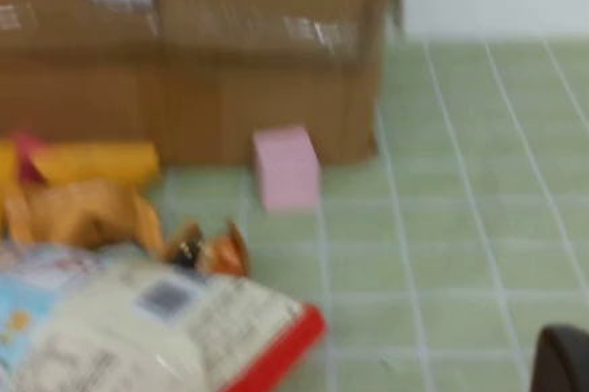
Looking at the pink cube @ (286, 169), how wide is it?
My estimate is 4.2 cm.
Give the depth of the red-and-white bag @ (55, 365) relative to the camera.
It's 35.4 cm away.
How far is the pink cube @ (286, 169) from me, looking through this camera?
It's about 51.3 cm away.
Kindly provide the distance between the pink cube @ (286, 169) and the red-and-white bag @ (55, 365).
It comes to 20.7 cm.
